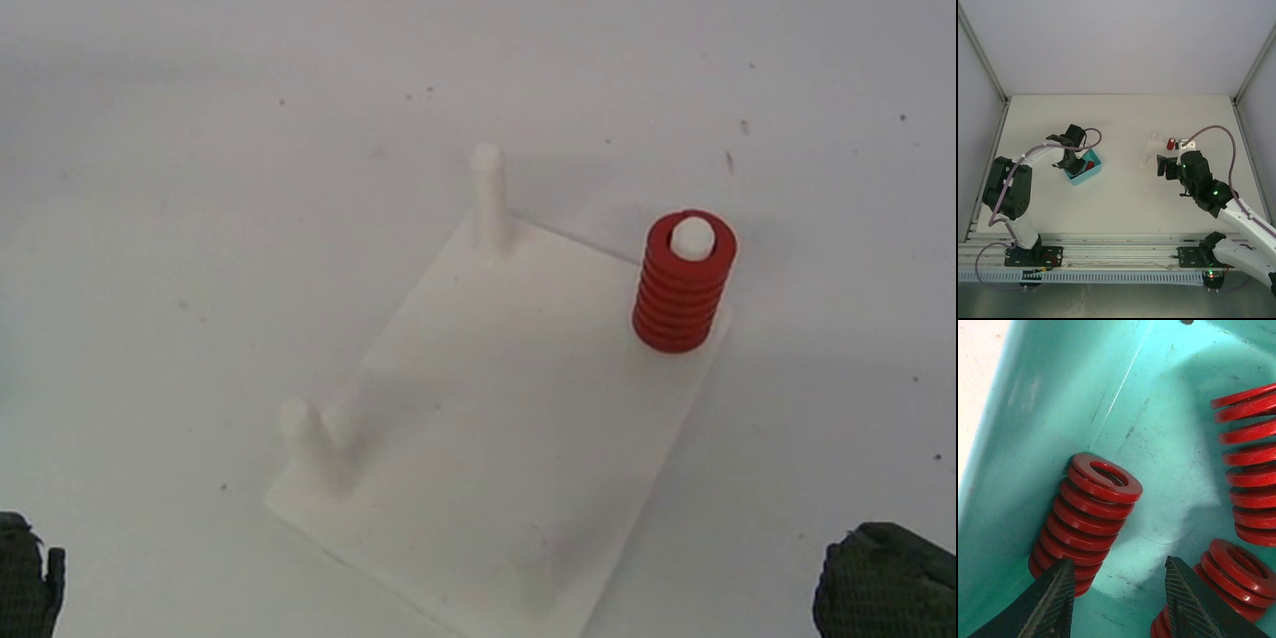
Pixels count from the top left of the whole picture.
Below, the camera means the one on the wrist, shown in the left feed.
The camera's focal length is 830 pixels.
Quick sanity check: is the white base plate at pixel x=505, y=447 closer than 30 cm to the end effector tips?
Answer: Yes
